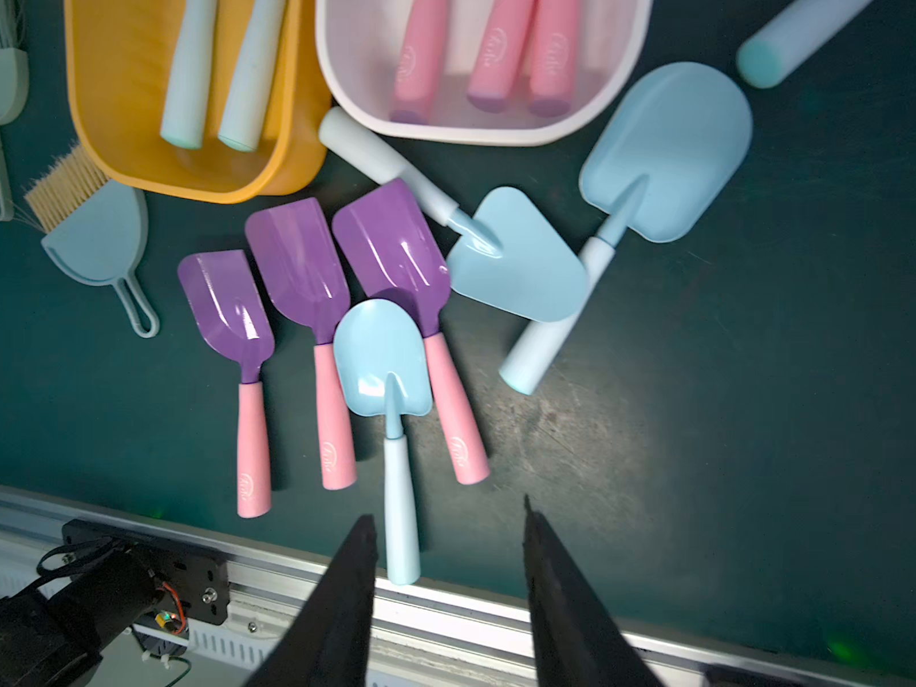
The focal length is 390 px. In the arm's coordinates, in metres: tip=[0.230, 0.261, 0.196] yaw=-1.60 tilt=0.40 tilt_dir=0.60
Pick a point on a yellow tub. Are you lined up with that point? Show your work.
Yellow tub: at (119, 34)
Where the gripper would land: (505, 374)
Offset right in the image ~ -0.269 m
Offset up in the image ~ 0.209 m
Image right, in the arm's axes = (cos(yaw), sin(yaw)) = (cos(-1.60), sin(-1.60)) = (-0.029, -1.000)
Image up, in the arm's axes = (-sin(yaw), cos(yaw)) = (1.000, -0.029)
Move = offset right * image right + offset up * image up = -0.269 * (-0.029, -1.000) + 0.209 * (1.000, -0.029) = (0.217, 0.263) m
New position = tip + move = (0.230, 0.261) + (0.217, 0.263) = (0.447, 0.524) m
Distance to move = sqrt(0.217**2 + 0.263**2) = 0.341 m
Lined up (within 0.02 m)? 0.341 >= 0.02, so no
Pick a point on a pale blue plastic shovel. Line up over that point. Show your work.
Pale blue plastic shovel: at (379, 342)
Where the gripper would land: (505, 374)
Offset right in the image ~ -0.092 m
Offset up in the image ~ 0.012 m
Image right, in the arm's axes = (cos(yaw), sin(yaw)) = (cos(-1.60), sin(-1.60)) = (-0.029, -1.000)
Image up, in the arm's axes = (-sin(yaw), cos(yaw)) = (1.000, -0.029)
Move = offset right * image right + offset up * image up = -0.092 * (-0.029, -1.000) + 0.012 * (1.000, -0.029) = (0.015, 0.092) m
New position = tip + move = (0.230, 0.261) + (0.015, 0.092) = (0.245, 0.353) m
Distance to move = sqrt(0.015**2 + 0.092**2) = 0.093 m
Lined up already (within 0.02 m)? 0.093 >= 0.02, so no
